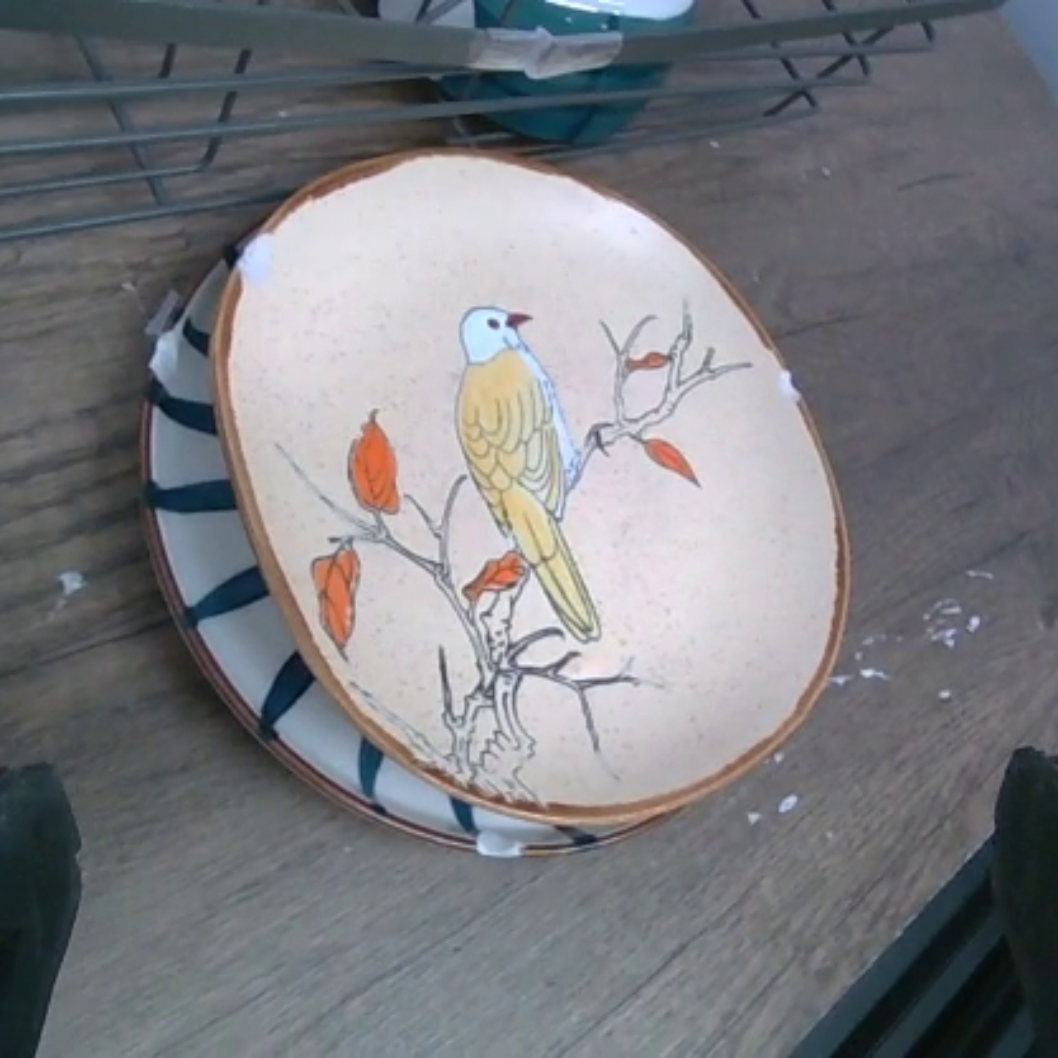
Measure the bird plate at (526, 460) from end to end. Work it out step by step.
Physical size: about 19.2 cm
Edges: (371, 163), (689, 801)
Size in pixels = sqrt((689 - 371)^2 + (801 - 163)^2) = 713 px
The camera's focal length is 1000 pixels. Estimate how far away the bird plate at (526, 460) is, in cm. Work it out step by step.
Distance = focal length * physical size / size in pixels = 1000 * 19.2 / 713 = 26.9 cm
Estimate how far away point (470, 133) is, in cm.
35.6
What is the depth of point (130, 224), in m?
0.28
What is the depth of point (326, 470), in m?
0.25
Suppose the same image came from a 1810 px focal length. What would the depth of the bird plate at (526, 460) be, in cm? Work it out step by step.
Distance = focal length * physical size / size in pixels = 1810 * 19.2 / 713 = 48.7 cm
